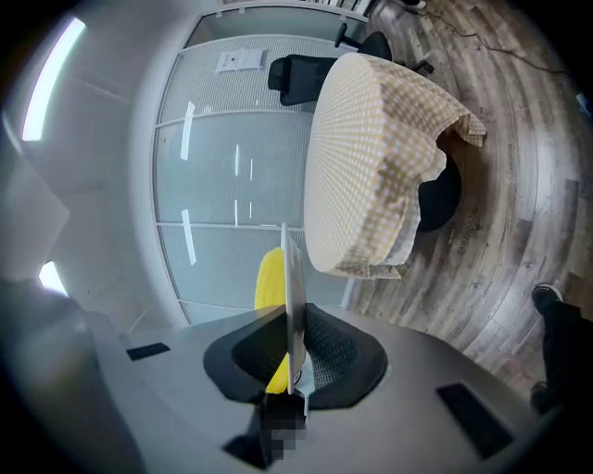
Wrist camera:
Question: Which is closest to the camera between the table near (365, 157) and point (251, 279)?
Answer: Going with the table near (365, 157).

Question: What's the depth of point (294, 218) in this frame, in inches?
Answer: Maybe 51.2 inches.

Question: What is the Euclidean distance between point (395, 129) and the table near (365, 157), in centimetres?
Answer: Roughly 8.0 centimetres.

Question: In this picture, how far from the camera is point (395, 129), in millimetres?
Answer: Roughly 180 millimetres.

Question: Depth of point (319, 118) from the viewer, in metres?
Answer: 0.623 metres.

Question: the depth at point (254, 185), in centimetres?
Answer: Its depth is about 117.1 centimetres.

